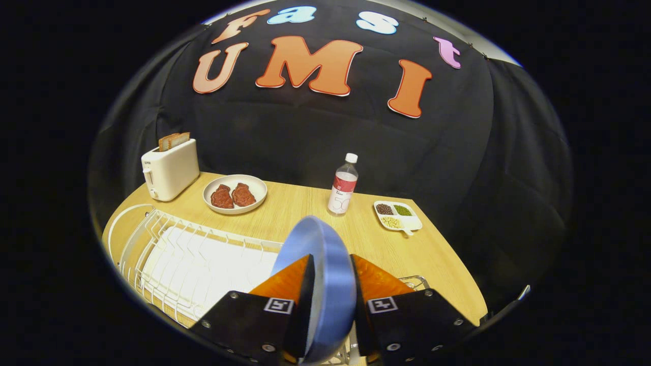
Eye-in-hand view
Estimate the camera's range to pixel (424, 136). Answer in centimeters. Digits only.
58.6

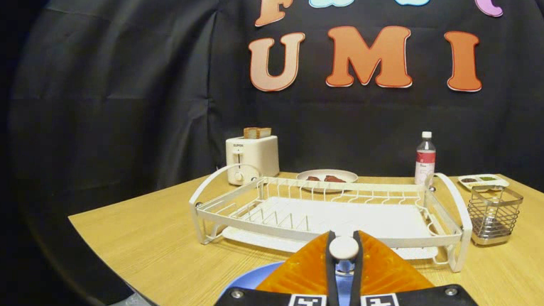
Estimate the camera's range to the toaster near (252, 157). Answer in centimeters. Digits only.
68.8

